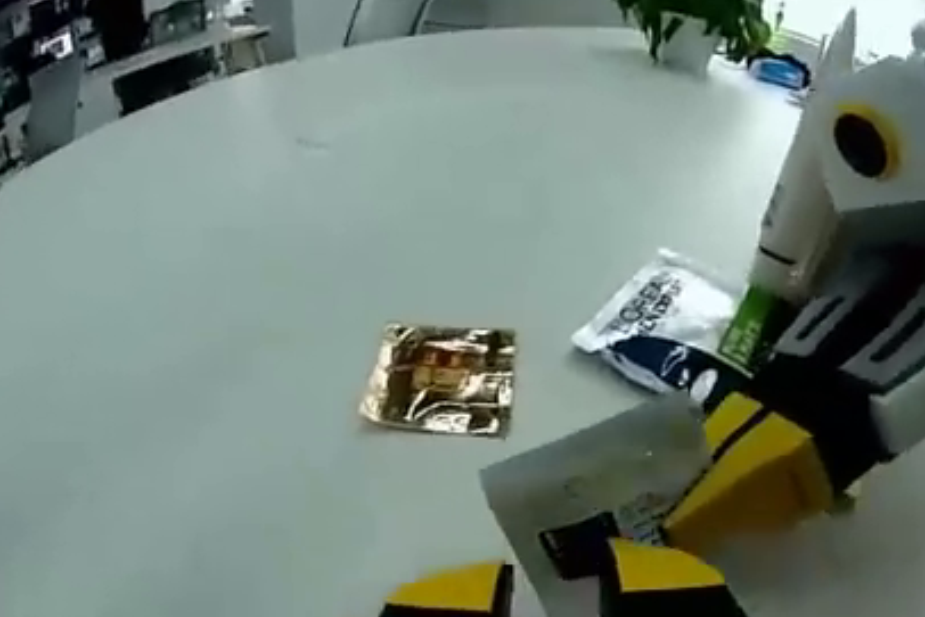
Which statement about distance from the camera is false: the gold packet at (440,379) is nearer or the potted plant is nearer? the potted plant is nearer
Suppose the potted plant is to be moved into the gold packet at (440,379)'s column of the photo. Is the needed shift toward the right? no
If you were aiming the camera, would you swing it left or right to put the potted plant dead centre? right
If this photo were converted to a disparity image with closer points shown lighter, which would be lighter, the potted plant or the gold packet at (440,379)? the gold packet
